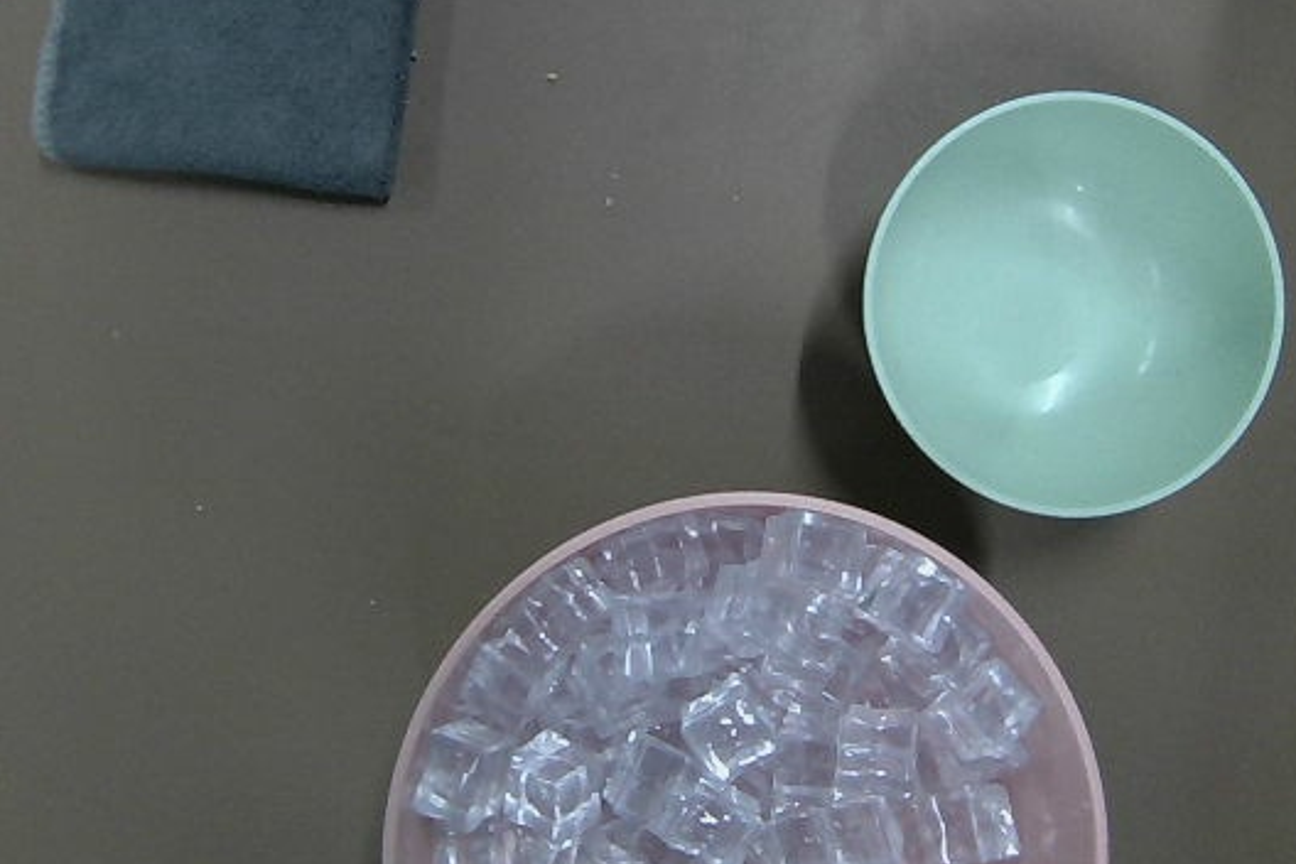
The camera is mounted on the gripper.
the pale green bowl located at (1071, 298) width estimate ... 13.4 cm.
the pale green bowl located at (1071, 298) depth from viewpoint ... 40.5 cm.
